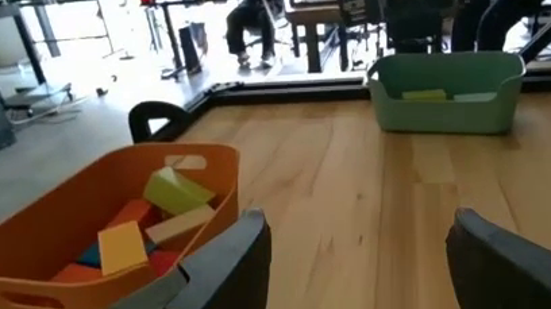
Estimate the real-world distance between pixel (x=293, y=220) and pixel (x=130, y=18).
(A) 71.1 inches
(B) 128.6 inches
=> (B) 128.6 inches
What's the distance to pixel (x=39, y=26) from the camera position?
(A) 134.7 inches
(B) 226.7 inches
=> (A) 134.7 inches
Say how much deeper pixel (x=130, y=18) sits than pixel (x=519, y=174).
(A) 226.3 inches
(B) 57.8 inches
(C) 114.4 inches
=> (C) 114.4 inches
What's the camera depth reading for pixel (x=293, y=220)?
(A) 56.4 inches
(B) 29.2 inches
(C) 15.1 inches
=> (C) 15.1 inches
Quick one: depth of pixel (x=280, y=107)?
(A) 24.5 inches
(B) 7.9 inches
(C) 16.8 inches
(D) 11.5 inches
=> (A) 24.5 inches
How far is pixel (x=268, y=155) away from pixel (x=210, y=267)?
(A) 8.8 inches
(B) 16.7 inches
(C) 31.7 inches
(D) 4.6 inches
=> (B) 16.7 inches
